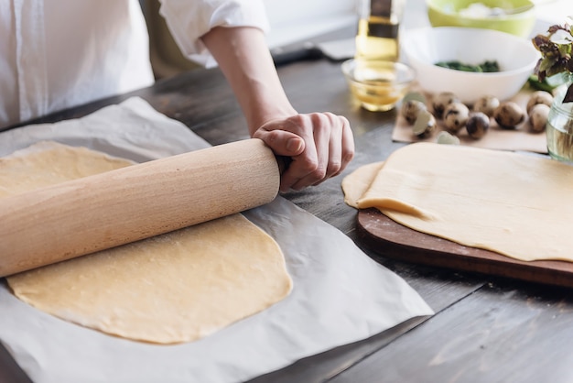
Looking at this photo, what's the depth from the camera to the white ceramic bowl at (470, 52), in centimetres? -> about 134.5 centimetres
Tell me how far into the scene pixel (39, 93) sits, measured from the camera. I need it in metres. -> about 1.248 metres
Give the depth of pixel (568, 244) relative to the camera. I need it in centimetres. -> about 96.6 centimetres
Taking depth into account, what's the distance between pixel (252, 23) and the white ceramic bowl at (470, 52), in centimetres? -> about 32.8 centimetres
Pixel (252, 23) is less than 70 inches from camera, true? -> yes
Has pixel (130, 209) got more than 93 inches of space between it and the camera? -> no
